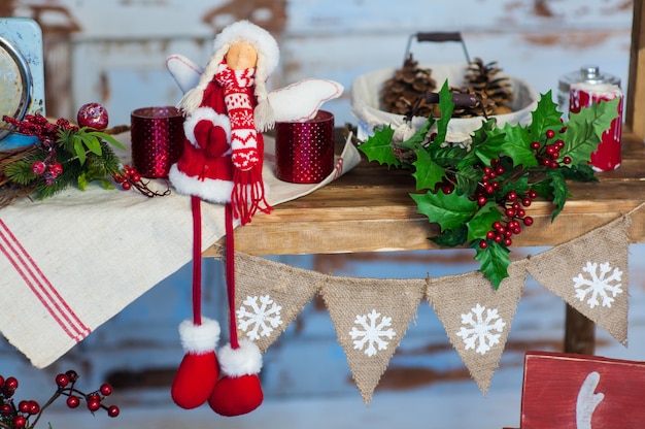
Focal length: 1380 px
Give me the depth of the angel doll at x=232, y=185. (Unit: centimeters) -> 166.5 cm
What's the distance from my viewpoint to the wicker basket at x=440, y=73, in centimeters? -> 206.9 cm
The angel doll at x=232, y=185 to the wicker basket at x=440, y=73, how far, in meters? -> 0.525 m
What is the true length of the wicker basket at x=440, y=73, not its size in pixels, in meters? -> 0.258 m
